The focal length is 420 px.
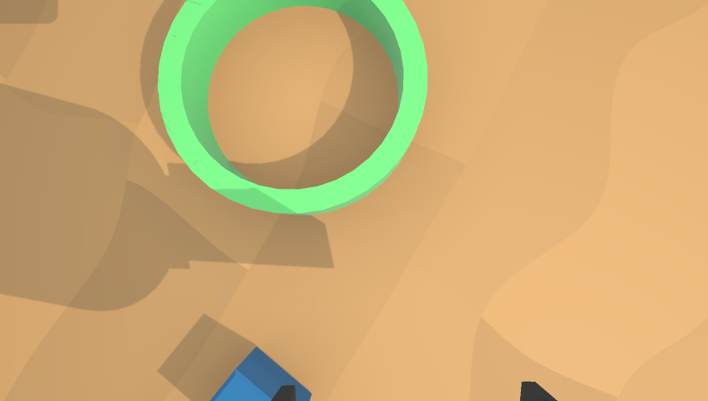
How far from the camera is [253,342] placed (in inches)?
6.36

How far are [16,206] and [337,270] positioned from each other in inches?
5.15

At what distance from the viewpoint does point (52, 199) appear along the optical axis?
0.550 feet

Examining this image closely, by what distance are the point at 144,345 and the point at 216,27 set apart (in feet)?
0.407

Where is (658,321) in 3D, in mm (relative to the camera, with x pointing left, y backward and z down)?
(-114, -157, 45)

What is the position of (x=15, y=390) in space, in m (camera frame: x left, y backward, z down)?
(0.132, -0.163, 0.074)

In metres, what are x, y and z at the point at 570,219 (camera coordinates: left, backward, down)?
(-0.083, -0.160, 0.007)

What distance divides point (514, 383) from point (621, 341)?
43 mm

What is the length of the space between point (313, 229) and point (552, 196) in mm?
93

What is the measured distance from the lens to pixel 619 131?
0.531ft

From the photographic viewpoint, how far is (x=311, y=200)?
0.459 feet

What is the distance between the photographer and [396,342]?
0.160 meters

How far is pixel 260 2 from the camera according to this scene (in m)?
0.161

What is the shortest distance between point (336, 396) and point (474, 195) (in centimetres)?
9.3

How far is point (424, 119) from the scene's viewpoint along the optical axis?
0.164m

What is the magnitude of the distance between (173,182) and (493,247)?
12.7cm

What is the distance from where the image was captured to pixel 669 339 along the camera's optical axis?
157mm

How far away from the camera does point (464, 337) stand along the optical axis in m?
0.159
